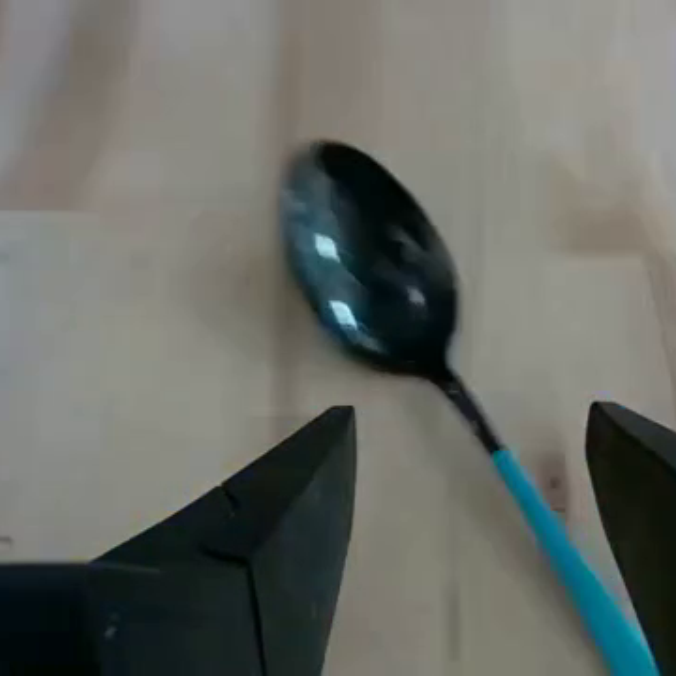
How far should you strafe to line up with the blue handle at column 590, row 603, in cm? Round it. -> Estimate: 3 cm right.
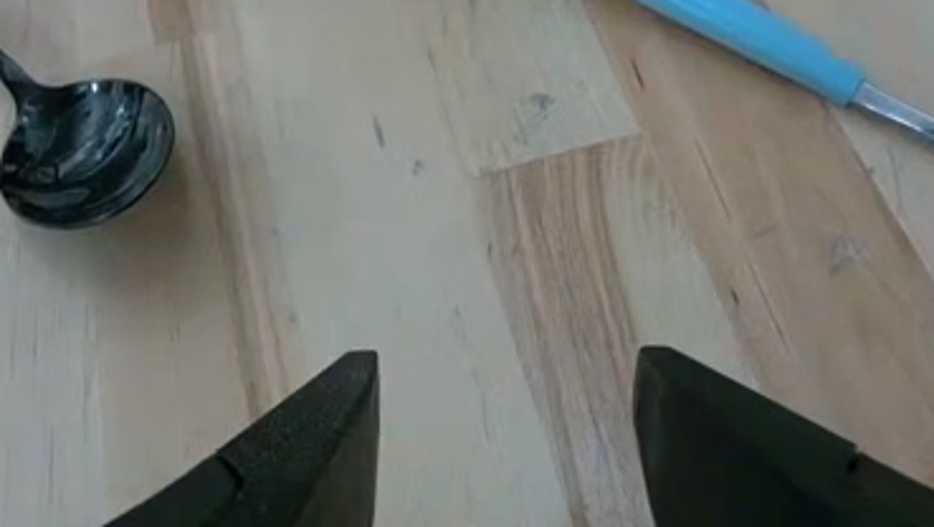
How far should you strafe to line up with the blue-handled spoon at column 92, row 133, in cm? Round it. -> Estimate: 9 cm left.
